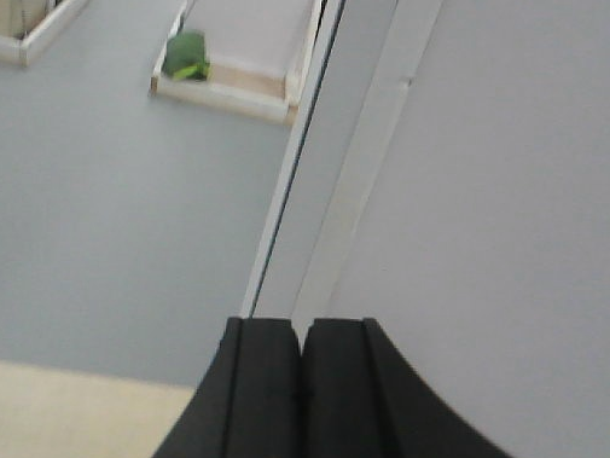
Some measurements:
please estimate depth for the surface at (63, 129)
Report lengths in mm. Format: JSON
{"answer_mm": 2505}
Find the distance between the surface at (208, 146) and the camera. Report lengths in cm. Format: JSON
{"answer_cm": 265.8}
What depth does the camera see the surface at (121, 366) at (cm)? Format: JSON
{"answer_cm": 159.0}
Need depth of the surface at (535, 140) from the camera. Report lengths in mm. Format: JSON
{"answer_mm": 458}
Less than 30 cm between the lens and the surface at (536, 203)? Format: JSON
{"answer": false}
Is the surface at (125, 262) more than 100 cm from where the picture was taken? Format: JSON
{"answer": true}
